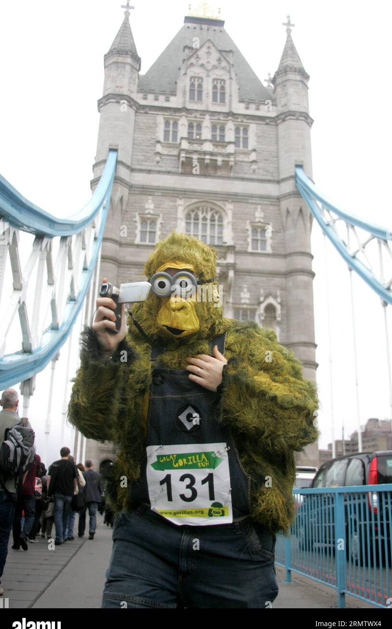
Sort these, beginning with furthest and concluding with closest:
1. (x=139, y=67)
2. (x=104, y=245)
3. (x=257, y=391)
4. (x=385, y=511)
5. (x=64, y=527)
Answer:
(x=139, y=67) → (x=104, y=245) → (x=64, y=527) → (x=385, y=511) → (x=257, y=391)

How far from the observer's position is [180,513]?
1.76 m

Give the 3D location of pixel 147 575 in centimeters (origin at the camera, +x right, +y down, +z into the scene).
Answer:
(-14, 77, 168)

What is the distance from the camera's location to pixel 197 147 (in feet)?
74.2

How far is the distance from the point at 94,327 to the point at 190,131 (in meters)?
22.6

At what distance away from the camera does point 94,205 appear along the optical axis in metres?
16.3

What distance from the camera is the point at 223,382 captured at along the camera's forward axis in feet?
5.95

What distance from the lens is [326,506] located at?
14.2 ft

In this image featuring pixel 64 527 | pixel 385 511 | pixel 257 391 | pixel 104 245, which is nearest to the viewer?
pixel 257 391

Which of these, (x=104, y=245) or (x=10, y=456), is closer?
(x=10, y=456)

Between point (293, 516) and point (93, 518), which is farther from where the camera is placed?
point (93, 518)

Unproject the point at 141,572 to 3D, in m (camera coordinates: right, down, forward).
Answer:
(-0.16, 0.77, 1.69)

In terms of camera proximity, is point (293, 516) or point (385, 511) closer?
point (293, 516)

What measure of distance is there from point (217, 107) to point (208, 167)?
333cm

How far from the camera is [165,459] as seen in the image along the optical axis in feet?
5.96

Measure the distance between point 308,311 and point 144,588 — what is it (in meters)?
18.8

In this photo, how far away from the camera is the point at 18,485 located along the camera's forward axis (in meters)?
3.84

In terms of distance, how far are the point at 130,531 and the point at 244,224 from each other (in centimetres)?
2054

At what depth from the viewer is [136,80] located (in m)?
23.8

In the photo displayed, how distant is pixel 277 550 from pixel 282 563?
0.74 ft

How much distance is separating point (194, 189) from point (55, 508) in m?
16.6

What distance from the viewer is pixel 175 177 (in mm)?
22209

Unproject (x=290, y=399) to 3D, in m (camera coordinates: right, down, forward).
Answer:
(0.31, 0.28, 1.85)
